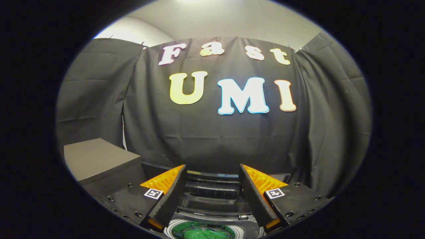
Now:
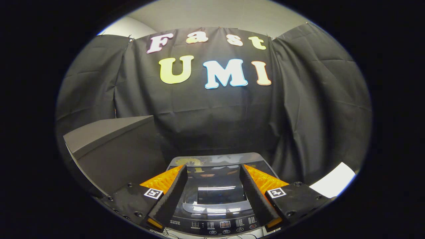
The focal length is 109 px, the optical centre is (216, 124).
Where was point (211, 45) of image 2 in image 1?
[228, 58]
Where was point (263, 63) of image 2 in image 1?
[288, 83]
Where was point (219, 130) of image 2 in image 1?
[229, 162]
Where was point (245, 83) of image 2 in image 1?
[266, 109]
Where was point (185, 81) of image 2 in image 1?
[196, 102]
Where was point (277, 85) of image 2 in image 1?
[302, 110]
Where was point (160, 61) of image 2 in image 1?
[170, 76]
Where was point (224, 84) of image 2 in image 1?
[241, 110]
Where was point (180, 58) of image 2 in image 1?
[192, 74]
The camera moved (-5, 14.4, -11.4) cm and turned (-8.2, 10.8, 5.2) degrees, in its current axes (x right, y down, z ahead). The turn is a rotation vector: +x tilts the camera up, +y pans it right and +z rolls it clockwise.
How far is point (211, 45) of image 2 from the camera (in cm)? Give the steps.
In image 1: (228, 58)
Lens distortion: too large to triangulate
Depth by eye ≈ 77.0 cm
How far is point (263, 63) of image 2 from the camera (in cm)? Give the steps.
In image 1: (288, 83)
Lens distortion: too large to triangulate
Depth by eye ≈ 83.7 cm
